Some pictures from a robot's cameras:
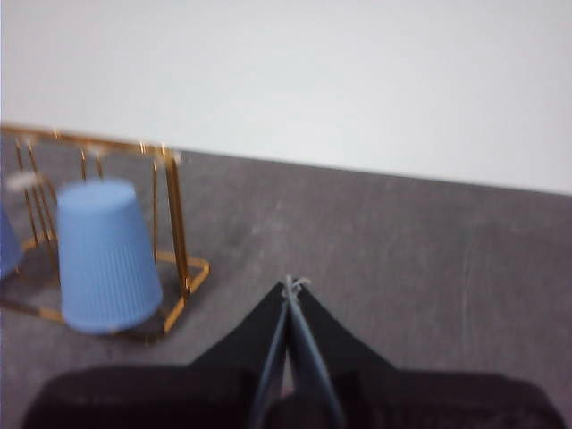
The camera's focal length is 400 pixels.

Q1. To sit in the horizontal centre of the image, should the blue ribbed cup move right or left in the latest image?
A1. right

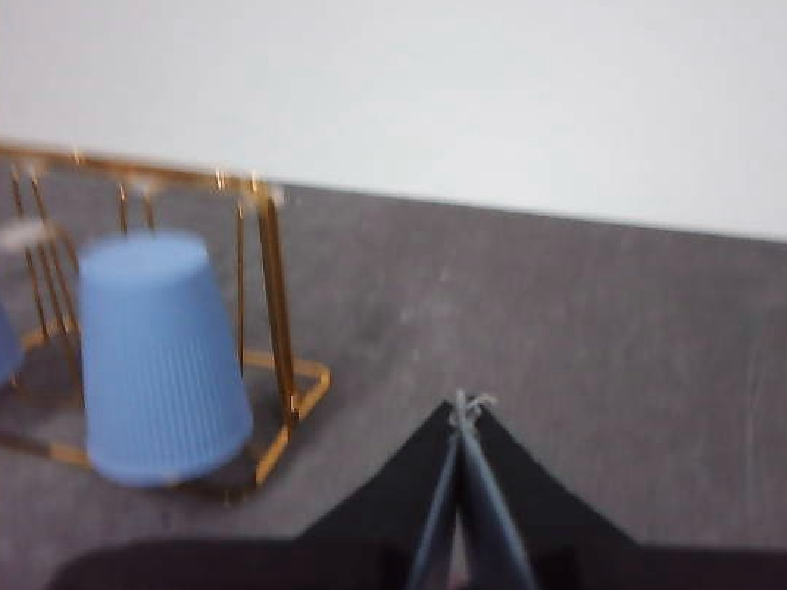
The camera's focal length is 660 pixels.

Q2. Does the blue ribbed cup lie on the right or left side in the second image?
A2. left

